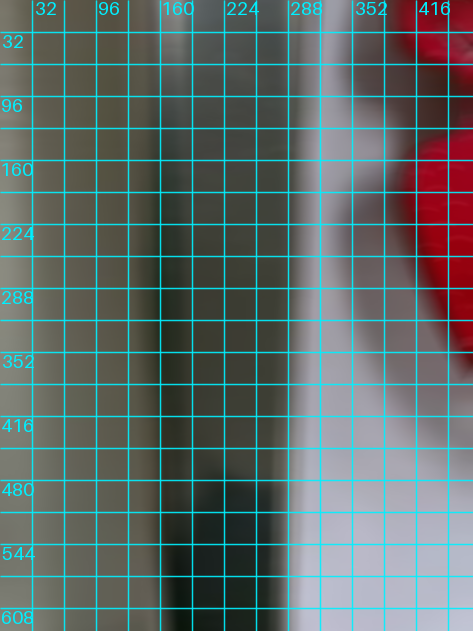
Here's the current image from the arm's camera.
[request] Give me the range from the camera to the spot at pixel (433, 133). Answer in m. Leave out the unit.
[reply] 0.108
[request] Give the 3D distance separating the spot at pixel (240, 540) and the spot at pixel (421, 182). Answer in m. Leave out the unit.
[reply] 0.054
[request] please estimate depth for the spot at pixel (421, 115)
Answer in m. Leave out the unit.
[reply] 0.107
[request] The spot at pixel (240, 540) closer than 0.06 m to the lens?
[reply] no
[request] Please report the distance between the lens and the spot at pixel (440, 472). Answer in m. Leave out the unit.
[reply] 0.119
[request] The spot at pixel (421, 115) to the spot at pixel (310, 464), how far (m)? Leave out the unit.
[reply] 0.050
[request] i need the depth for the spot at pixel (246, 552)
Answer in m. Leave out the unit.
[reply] 0.072
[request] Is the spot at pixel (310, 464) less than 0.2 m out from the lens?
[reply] yes
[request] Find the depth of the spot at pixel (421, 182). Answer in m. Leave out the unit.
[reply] 0.101
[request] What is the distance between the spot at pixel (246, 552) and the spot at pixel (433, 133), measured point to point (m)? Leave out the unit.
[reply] 0.064
